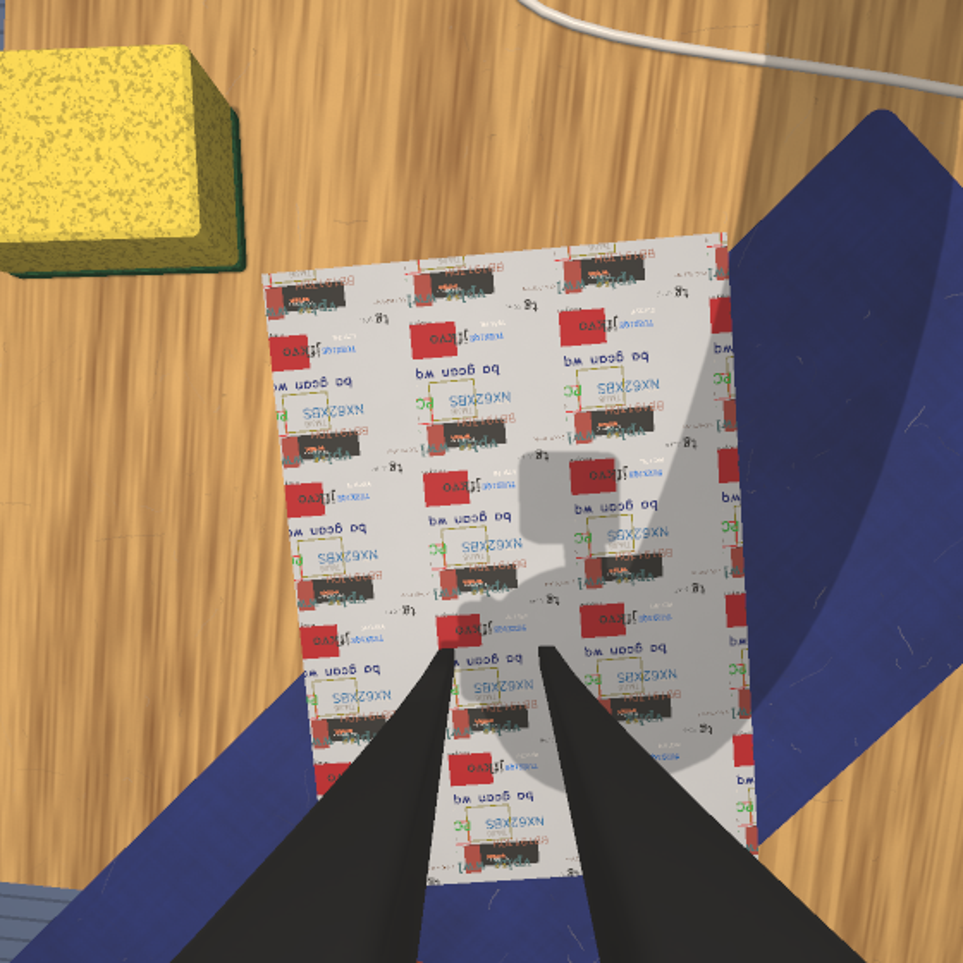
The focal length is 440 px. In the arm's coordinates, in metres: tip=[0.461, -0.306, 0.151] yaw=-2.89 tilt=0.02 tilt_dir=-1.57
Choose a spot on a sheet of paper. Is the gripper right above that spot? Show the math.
Sheet of paper: at (520, 521)
Going straight down, the gripper lands at: (493, 575)
Error right in the picture ≈ 0.013 m
Error up in the picture ≈ 0.026 m
Picture right, in the arm's axes = (cos(yaw), sin(yaw)) = (cos(-2.89), sin(-2.89)) = (-0.969, -0.249)
Picture up, in the arm's axes = (-sin(yaw), cos(yaw)) = (0.249, -0.969)
Move = error right × picture right + error up × picture up = 0.013 × (-0.969, -0.249) + 0.026 × (0.249, -0.969) = (-0.006, -0.028) m
New position = tip + move = (0.461, -0.306) + (-0.006, -0.028) = (0.455, -0.334) m
Length of the move = √((-0.006)² + (-0.028)²) = 0.029 m
Lined up (within 0.02 m)? 0.029 ≥ 0.02, so no
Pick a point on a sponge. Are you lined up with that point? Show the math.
Sponge: at (117, 165)
Going straight down, the gripper lands at: (493, 575)
Error right in the picture ≈ -0.135 m
Error up in the picture ≈ 0.170 m
Picture right, in the arm's axes = (cos(yaw), sin(yaw)) = (cos(-2.89), sin(-2.89)) = (-0.969, -0.249)
Picture up, in the arm's axes = (-sin(yaw), cos(yaw)) = (0.249, -0.969)
Move = error right × picture right + error up × picture up = -0.135 × (-0.969, -0.249) + 0.170 × (0.249, -0.969) = (0.173, -0.131) m
New position = tip + move = (0.461, -0.306) + (0.173, -0.131) = (0.634, -0.437) m
Length of the move = √(0.173² + (-0.131)²) = 0.217 m
Lined up (within 0.02 m)? 0.217 ≥ 0.02, so no
